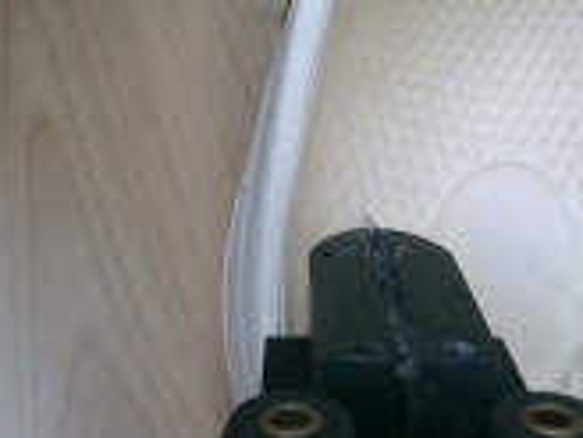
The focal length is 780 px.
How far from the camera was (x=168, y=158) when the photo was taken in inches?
6.97

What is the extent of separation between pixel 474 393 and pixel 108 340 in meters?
0.100

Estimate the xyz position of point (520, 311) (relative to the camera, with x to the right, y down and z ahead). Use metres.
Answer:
(0.042, 0.017, 0.139)

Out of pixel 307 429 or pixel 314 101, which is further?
pixel 314 101

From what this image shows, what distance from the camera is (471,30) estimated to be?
173mm

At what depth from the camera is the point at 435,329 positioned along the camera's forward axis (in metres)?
0.084

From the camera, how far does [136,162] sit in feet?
0.585

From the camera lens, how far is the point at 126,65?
19.1 cm

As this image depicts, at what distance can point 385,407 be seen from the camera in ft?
0.258

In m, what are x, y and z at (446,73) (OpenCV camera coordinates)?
(0.034, -0.032, 0.170)

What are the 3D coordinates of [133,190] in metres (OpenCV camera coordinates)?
(-0.035, -0.006, 0.175)

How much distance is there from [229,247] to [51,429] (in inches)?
2.01

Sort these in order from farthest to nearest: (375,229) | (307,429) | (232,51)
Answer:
(232,51) > (375,229) > (307,429)

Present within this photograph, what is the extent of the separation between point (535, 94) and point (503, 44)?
14 millimetres

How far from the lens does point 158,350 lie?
15.7 centimetres

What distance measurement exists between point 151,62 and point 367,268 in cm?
10.7

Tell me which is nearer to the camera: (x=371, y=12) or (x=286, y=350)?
(x=286, y=350)

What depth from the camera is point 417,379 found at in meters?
0.077

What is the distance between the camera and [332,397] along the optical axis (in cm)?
7.9

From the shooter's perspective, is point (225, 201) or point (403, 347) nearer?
point (403, 347)

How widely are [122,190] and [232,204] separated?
0.085 ft

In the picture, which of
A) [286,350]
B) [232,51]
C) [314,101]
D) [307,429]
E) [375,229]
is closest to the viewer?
[307,429]
